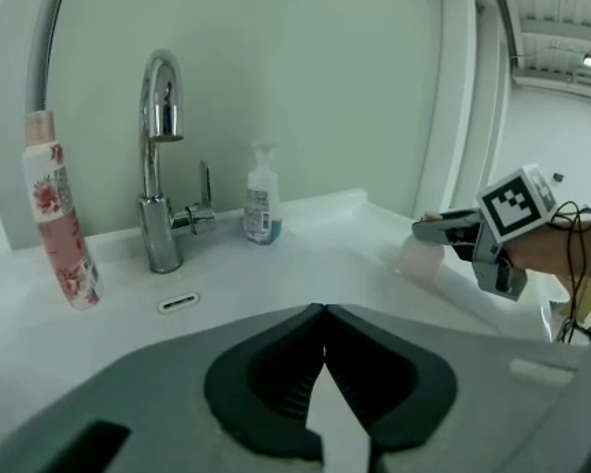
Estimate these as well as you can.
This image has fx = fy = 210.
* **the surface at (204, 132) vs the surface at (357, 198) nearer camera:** The surface at (204, 132).
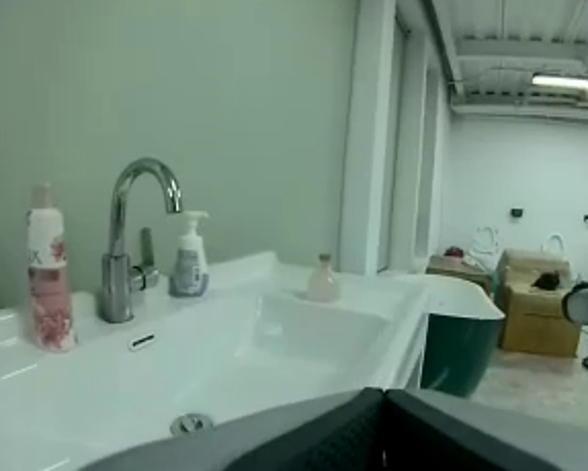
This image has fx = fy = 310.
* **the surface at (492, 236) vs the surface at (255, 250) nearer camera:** The surface at (255, 250).
